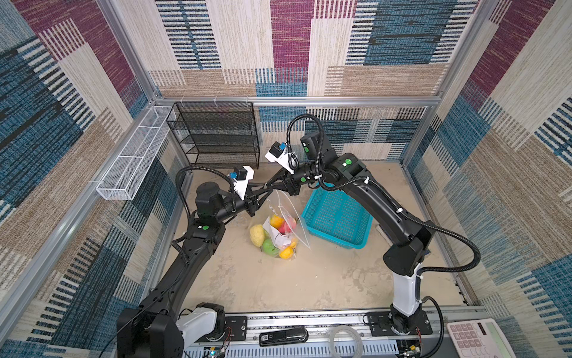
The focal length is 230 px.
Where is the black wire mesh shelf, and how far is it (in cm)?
(206, 132), 110.6 cm
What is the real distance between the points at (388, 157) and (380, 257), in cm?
59.3
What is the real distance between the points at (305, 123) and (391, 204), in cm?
69.4
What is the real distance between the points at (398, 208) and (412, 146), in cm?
82.0
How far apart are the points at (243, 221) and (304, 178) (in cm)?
49.2
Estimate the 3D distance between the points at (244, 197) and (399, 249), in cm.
40.7
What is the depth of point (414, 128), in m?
1.11
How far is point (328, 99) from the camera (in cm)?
97.2
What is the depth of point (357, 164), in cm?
54.1
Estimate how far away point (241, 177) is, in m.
0.61
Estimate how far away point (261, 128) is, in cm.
109.5
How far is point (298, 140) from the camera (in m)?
1.16
